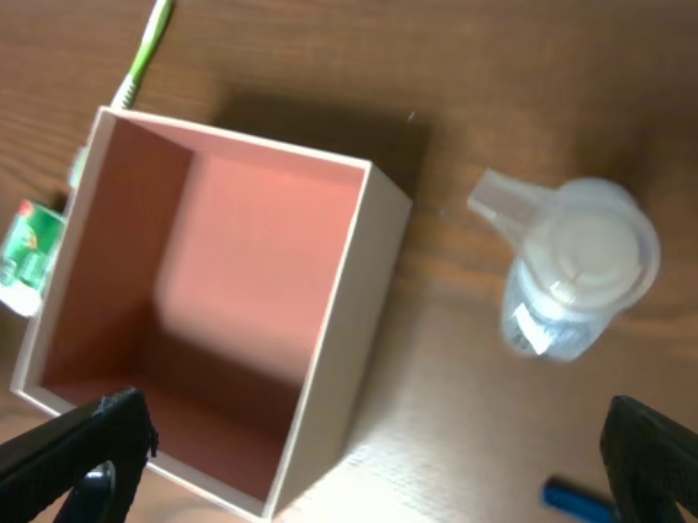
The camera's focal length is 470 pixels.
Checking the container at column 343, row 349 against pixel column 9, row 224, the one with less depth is the container at column 343, row 349.
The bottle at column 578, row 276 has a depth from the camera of 15.9 centimetres.
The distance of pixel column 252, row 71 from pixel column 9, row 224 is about 28.0 centimetres.
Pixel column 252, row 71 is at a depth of 37.7 centimetres.
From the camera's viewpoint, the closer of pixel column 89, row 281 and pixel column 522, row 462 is pixel column 522, row 462.
